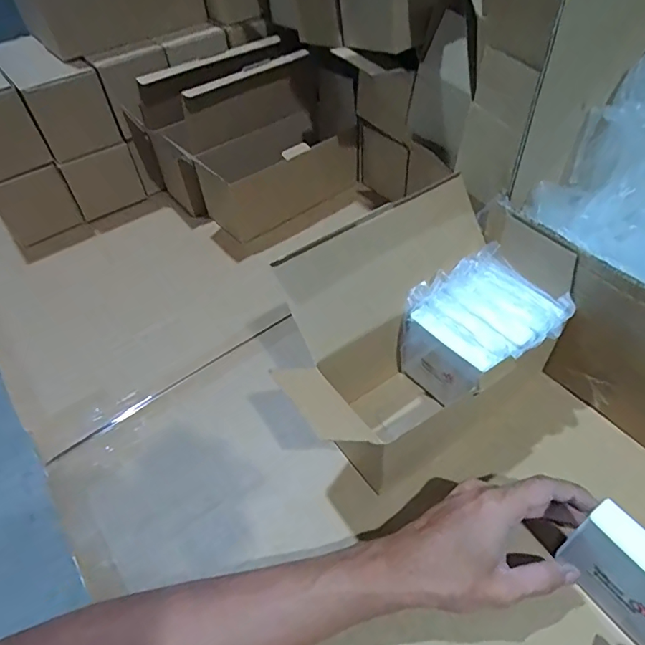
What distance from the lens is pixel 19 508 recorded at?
115.2cm

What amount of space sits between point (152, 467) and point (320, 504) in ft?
0.522

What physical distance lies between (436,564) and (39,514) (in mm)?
1080

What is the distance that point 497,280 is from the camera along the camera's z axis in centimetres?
42.3

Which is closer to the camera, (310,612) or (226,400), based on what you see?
(310,612)

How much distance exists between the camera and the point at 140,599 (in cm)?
31.1

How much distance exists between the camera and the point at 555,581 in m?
0.323

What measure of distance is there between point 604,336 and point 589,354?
2.7 cm

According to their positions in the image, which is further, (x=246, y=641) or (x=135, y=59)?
(x=135, y=59)

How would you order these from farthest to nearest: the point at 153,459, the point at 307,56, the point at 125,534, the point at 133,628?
1. the point at 307,56
2. the point at 153,459
3. the point at 125,534
4. the point at 133,628

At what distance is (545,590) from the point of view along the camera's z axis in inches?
12.56

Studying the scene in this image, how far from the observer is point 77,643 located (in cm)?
27.7

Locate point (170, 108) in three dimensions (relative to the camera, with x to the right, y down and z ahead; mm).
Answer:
(-208, -294, 641)

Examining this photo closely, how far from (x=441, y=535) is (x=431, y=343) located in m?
0.158

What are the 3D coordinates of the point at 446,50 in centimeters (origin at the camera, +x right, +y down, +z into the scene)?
(13.1, -28.7, 49.3)

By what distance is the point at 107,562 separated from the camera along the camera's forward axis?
0.379m

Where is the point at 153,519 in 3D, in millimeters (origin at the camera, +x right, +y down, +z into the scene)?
(-145, 170, 401)

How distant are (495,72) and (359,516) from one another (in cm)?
41.1

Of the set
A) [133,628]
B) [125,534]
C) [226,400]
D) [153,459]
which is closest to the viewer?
[133,628]

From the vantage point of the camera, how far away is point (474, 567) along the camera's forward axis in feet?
1.012

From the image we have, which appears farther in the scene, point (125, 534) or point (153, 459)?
point (153, 459)

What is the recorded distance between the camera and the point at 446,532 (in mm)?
322

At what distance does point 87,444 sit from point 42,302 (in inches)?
11.18
